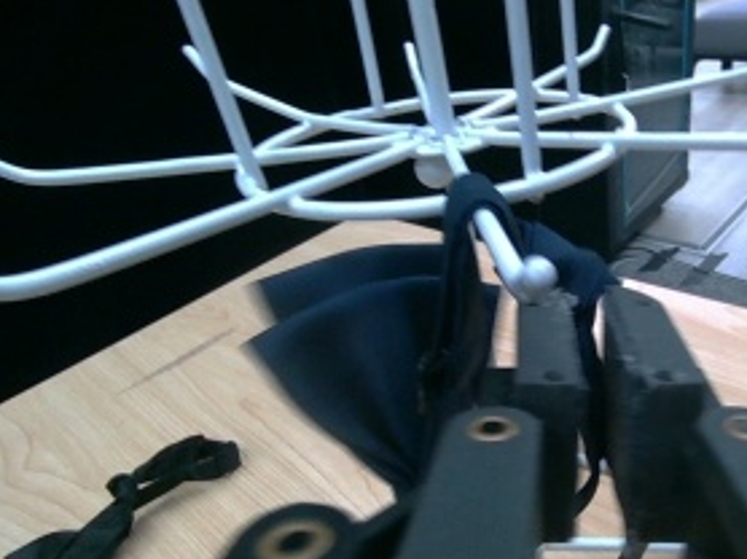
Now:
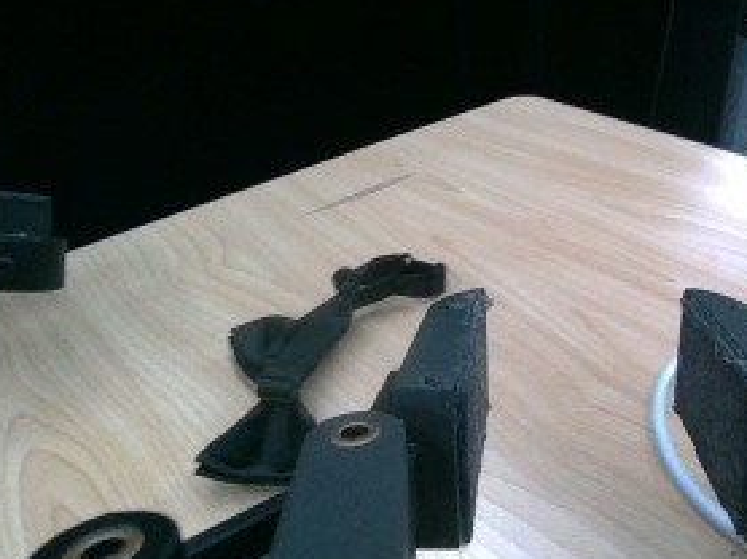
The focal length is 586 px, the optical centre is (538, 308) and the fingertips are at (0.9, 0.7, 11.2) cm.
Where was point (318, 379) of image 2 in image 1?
out of view
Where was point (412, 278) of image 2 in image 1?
[203, 462]
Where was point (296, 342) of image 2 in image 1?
out of view
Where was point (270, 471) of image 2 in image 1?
out of view
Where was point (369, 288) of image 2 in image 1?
[154, 484]
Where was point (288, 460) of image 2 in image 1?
out of view
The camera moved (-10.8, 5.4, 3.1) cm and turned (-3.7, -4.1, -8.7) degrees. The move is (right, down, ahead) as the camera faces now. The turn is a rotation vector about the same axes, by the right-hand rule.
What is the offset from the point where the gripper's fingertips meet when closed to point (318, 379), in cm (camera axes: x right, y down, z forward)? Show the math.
Match in image 1: out of view, so can't triangulate
Depth by eye ≈ 27.3 cm
Right of the camera = (x - centre x) * depth / focal length = (318 - 538) * 27.3 / 586 = -10.2 cm
Down from the camera = (y - centre y) * depth / focal length = (379 - 308) * 27.3 / 586 = 3.3 cm
From the fingertips = (right, down, depth) - fingertips = (-10.2, 3.3, 27.3) - (0.9, 0.7, 11.2) = (-11.1, 2.6, 16.1) cm
Would the fingertips close on that exact spot? no
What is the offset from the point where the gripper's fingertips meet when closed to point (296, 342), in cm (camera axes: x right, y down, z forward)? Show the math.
Match in image 1: out of view, so can't triangulate
Depth by eye ≈ 26.1 cm
Right of the camera = (x - centre x) * depth / focal length = (296 - 538) * 26.1 / 586 = -10.8 cm
Down from the camera = (y - centre y) * depth / focal length = (342 - 308) * 26.1 / 586 = 1.5 cm
From the fingertips = (right, down, depth) - fingertips = (-10.8, 1.5, 26.1) - (0.9, 0.7, 11.2) = (-11.7, 0.8, 14.9) cm
Would the fingertips close on that exact spot? no
